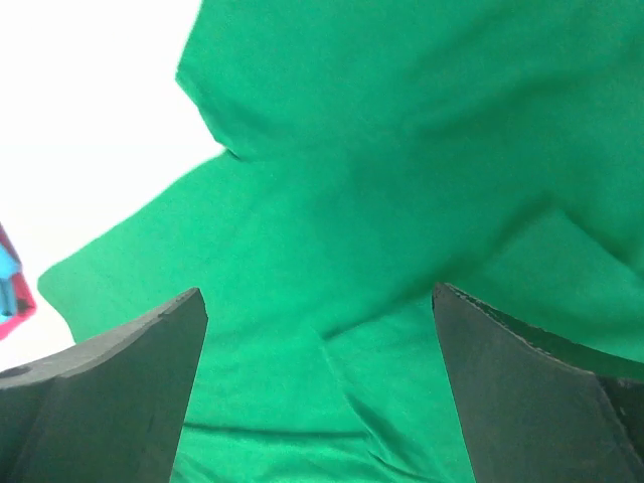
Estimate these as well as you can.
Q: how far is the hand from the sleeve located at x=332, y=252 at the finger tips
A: roughly 10.6 cm
